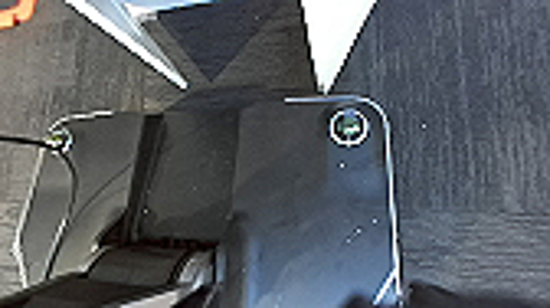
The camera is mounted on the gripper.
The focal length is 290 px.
distance from camera to the point at (x=112, y=119)? Roughly is fine.
Answer:
55 centimeters
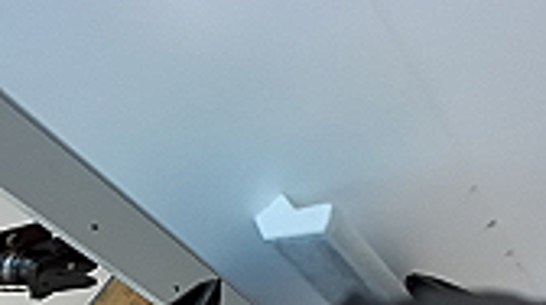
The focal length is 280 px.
distance from camera to the point at (x=21, y=244)? Roughly is fine.
Answer:
42 centimeters
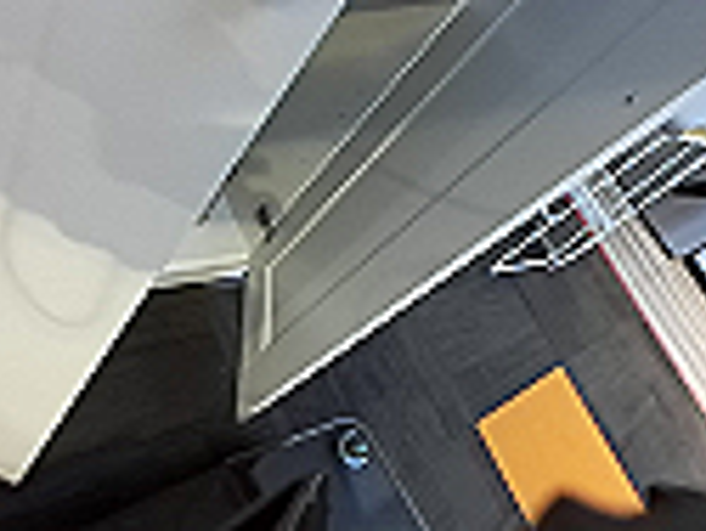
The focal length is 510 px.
distance from camera to the point at (x=223, y=217)? Roughly is fine.
Answer:
122 centimeters
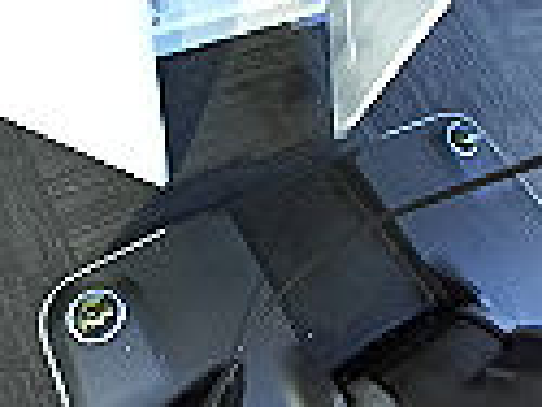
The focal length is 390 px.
distance from camera to the point at (x=448, y=162)? Roughly is fine.
Answer:
56 centimeters
